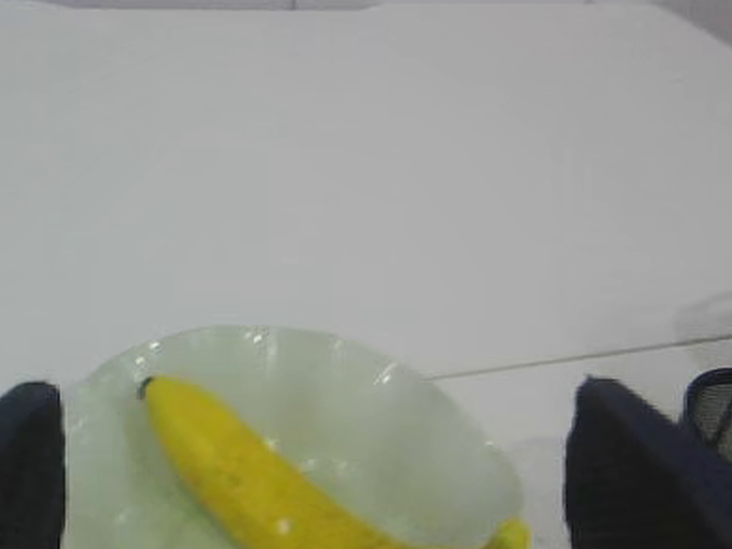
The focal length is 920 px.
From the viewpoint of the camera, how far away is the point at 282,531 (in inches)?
16.22

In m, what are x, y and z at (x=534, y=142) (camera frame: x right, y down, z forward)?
(0.152, -0.119, 0.835)

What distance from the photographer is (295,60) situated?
901 millimetres

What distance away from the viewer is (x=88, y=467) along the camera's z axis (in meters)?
0.416

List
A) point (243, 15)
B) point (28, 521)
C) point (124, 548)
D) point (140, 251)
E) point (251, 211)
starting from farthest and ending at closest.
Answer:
point (243, 15)
point (251, 211)
point (140, 251)
point (124, 548)
point (28, 521)

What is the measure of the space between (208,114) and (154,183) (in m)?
0.125

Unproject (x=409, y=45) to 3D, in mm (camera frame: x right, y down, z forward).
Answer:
(48, -247, 982)

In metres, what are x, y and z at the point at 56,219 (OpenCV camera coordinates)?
(-0.212, -0.037, 0.616)

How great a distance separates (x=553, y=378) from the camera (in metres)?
0.574

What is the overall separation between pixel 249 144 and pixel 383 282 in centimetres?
19.8

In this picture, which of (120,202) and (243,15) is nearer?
(120,202)

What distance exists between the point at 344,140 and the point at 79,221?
25.2cm

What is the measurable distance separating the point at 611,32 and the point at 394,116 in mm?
419

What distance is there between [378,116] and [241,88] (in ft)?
0.422

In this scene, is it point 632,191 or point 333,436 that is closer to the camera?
point 333,436

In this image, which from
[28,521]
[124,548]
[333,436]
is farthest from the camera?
[333,436]

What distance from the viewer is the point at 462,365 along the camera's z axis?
22.36 inches

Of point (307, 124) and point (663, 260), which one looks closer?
point (663, 260)

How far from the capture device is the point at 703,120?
0.936 m

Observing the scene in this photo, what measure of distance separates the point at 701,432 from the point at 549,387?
0.459ft

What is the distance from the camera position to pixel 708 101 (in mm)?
980

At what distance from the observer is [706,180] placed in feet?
2.716

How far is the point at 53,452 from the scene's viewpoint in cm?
11.5
